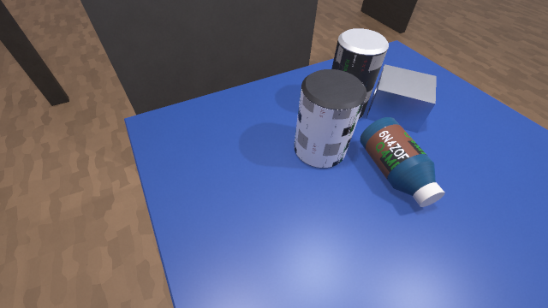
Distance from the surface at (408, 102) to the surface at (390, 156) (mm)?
111 millimetres
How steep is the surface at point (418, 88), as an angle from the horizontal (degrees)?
0 degrees
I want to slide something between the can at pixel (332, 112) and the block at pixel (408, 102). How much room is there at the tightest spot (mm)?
71 millimetres
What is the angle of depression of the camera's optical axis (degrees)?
50 degrees
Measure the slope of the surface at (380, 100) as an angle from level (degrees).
90 degrees
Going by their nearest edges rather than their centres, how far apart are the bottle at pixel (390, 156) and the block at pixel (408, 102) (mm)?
38 millimetres
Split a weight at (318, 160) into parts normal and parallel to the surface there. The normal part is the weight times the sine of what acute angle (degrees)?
0 degrees
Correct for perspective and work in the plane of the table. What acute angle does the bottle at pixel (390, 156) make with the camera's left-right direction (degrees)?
72 degrees
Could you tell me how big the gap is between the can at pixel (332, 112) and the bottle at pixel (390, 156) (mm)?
16 millimetres
